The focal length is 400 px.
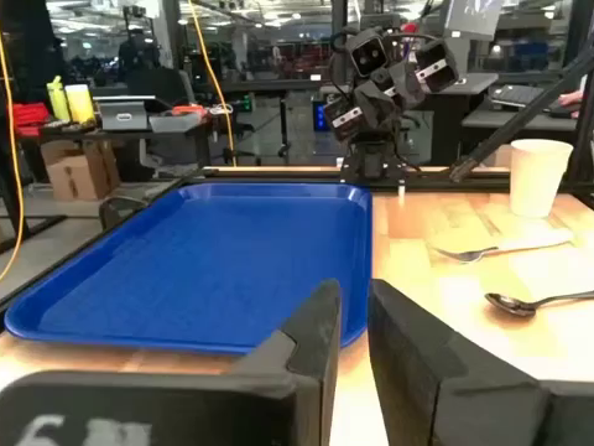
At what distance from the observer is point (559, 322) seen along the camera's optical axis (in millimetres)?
364

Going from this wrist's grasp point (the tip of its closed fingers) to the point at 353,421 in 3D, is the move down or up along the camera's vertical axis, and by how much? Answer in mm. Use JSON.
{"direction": "down", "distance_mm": 120}

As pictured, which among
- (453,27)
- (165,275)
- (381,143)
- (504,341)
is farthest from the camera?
(453,27)

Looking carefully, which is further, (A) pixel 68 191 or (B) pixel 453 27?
(A) pixel 68 191

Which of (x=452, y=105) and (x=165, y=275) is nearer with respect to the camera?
(x=165, y=275)

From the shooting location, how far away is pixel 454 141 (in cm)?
115.5

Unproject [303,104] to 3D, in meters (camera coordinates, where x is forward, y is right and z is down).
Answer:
(3.646, 0.065, -1.071)

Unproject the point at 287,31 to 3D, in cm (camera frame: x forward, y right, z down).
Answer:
(349.1, -7.8, -166.1)

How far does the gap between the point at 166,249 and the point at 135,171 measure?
10.970ft

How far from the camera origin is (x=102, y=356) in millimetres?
359

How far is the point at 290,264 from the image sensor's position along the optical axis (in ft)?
1.627

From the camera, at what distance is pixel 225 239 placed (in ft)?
1.888

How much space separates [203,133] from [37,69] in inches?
75.12

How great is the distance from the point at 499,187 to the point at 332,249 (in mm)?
382

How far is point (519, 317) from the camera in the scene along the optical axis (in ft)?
1.230

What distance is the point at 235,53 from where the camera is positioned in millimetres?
3584

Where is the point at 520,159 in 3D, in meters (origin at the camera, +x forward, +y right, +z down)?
(0.590, 0.338, -0.096)

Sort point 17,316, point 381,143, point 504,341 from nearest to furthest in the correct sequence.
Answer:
point 504,341 < point 17,316 < point 381,143

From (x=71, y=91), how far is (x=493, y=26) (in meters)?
2.115

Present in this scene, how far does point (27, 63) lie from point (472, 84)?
3.311 meters

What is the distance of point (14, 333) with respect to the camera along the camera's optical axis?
1.180 feet

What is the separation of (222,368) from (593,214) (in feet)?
1.978

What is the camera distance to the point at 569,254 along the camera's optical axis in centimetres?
48.6

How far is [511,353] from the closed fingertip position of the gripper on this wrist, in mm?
294

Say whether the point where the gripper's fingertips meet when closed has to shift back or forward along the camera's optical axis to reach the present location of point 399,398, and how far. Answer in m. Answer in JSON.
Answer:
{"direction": "back", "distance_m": 0.035}

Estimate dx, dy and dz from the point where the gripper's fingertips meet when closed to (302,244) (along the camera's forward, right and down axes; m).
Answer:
(0.437, -0.007, 0.009)

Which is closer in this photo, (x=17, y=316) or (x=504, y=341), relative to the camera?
(x=504, y=341)
